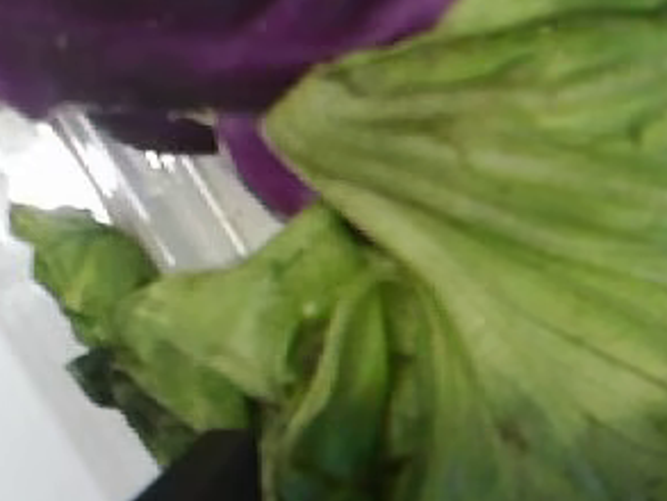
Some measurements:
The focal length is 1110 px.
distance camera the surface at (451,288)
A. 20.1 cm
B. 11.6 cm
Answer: B. 11.6 cm
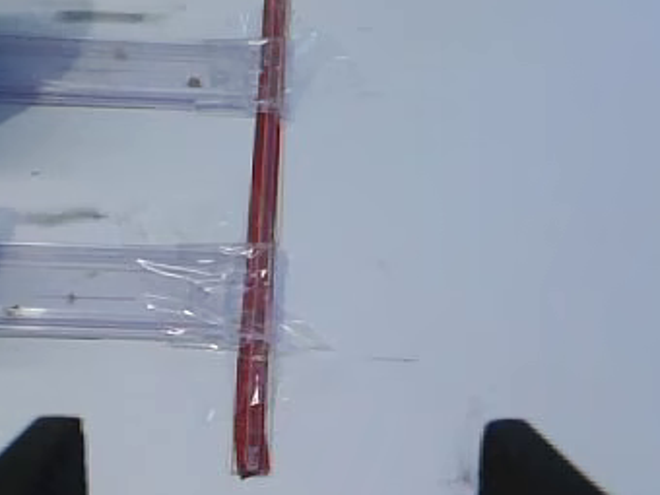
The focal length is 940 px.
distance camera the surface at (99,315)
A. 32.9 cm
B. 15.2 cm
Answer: A. 32.9 cm
